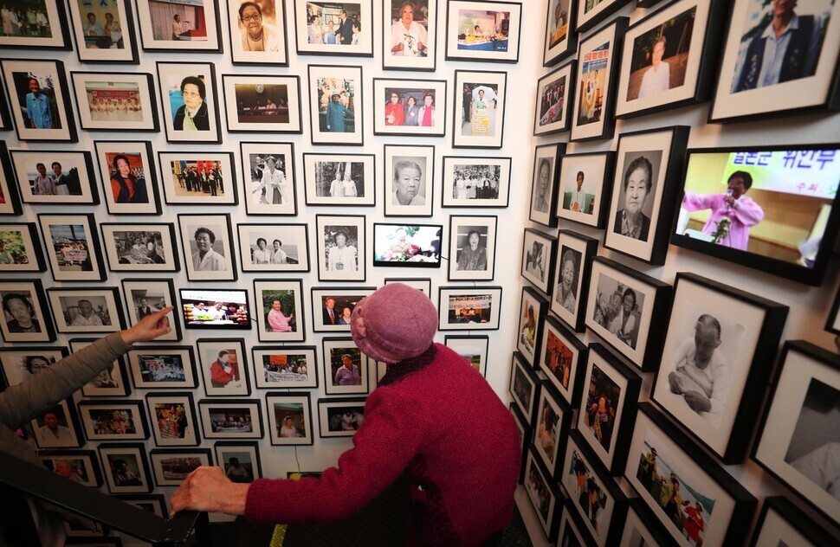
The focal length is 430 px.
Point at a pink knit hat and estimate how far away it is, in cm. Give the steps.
Location: (394, 323)
Edge pixels: (352, 335), (436, 311)
Size in the image = √((436 − 352)² + (335 − 311)²) = 87 px
Real size ≈ 22.3 cm
Depth = focal length × real size ÷ size in the image = 430 × 22.3 ÷ 87 = 110.2 cm
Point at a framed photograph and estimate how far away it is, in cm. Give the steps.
Location: (717, 362)
Edge pixels: (714, 452), (720, 284)
Size in the image = √((720 − 714)² + (452 − 284)²) = 168 px
Real size ≈ 32.6 cm
Depth = focal length × real size ÷ size in the image = 430 × 32.6 ÷ 168 = 83.4 cm
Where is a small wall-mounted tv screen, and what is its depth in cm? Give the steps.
Location: (215, 309)
Edge pixels: (181, 305), (249, 312)
Size in the image = √((249 − 181)² + (312 − 305)²) = 68 px
Real size ≈ 28.6 cm
Depth = focal length × real size ÷ size in the image = 430 × 28.6 ÷ 68 = 180.9 cm
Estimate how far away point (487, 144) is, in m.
1.682
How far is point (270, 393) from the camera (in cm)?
190.8
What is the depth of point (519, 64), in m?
1.638
